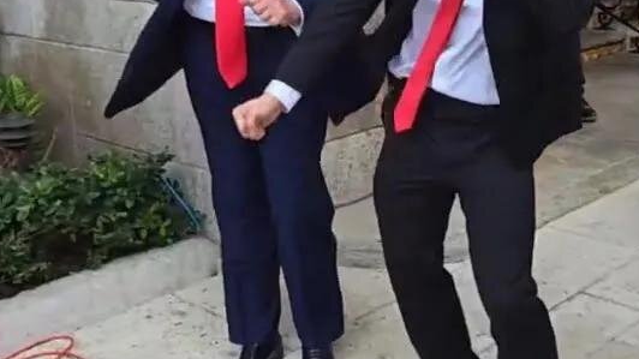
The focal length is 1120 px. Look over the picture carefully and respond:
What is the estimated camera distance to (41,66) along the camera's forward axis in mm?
5245

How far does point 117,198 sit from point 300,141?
4.14 ft

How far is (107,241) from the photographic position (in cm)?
430

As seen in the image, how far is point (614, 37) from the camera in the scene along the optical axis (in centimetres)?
832

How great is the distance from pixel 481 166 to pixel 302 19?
733 millimetres

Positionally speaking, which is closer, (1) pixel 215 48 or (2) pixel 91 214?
(1) pixel 215 48

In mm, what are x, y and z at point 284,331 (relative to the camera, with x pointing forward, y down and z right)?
(3900, 518, -114)

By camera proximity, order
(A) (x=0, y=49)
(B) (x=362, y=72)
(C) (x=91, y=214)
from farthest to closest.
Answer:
(A) (x=0, y=49), (C) (x=91, y=214), (B) (x=362, y=72)

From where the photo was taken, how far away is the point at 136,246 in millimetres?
4384

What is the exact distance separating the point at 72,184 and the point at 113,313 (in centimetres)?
52

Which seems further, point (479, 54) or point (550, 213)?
point (550, 213)

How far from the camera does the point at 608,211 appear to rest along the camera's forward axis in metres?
4.81

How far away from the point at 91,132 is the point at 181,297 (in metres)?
1.13

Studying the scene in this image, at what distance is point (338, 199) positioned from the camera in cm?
480

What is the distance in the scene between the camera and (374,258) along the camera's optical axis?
172 inches

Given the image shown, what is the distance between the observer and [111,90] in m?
4.78

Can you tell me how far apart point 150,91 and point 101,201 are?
1.00 meters

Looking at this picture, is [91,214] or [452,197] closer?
[452,197]

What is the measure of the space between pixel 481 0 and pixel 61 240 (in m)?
2.34

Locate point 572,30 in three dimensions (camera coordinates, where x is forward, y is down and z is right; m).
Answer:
(2.37, -0.32, 0.55)

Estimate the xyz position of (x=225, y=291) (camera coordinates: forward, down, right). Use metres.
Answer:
(3.58, 0.35, -0.29)

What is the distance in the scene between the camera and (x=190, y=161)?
14.7ft

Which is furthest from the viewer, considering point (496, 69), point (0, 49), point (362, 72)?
point (0, 49)
